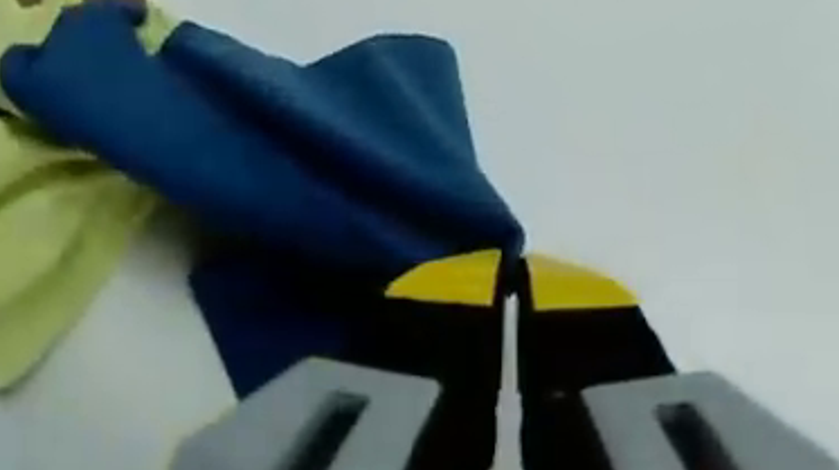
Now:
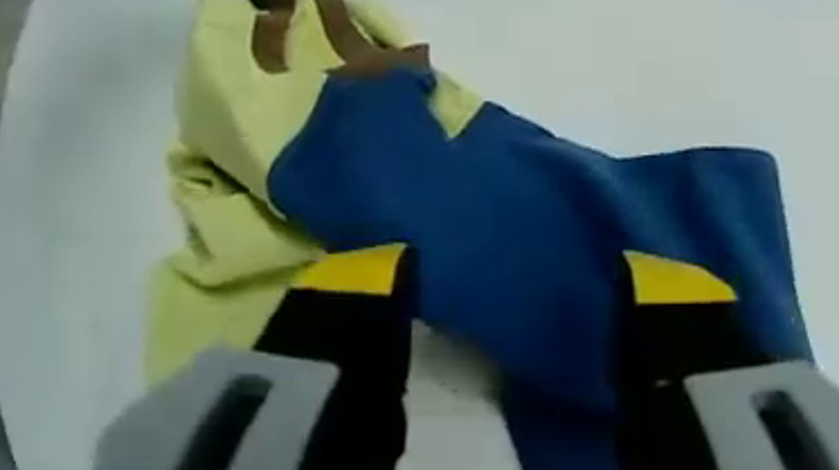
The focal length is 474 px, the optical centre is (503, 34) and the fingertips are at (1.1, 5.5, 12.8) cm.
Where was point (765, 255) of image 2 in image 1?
[442, 122]
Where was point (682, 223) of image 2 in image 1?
[353, 102]
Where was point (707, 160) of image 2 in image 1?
[380, 46]
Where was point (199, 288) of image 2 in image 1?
out of view
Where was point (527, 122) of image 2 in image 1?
[216, 34]
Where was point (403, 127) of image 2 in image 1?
[113, 43]
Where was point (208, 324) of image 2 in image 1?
out of view
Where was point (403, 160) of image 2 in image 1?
[111, 67]
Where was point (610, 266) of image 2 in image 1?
[271, 137]
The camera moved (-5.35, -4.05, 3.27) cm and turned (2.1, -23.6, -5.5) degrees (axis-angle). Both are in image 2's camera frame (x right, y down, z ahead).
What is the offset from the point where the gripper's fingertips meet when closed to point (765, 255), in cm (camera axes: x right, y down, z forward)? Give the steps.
In image 1: (442, 122)
Lens distortion: too large to triangulate
Estimated depth ≈ 14.9 cm
Right of the camera ≈ 10.2 cm
Down from the camera ≈ 8.6 cm
Offset = (right, down, depth) - fingertips = (10.2, 8.6, 14.9) - (1.1, 5.5, 12.8) = (9.1, 3.1, 2.1) cm
Would the fingertips close on that exact spot? no
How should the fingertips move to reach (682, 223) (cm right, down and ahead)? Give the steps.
In image 1: (353, 102)
Lens distortion: too large to triangulate
Estimated depth ≈ 16.6 cm
Right of the camera ≈ 7.0 cm
Down from the camera ≈ 7.4 cm
Offset = (right, down, depth) - fingertips = (7.0, 7.4, 16.6) - (1.1, 5.5, 12.8) = (5.9, 1.9, 3.8) cm
Would the fingertips close on that exact spot? no
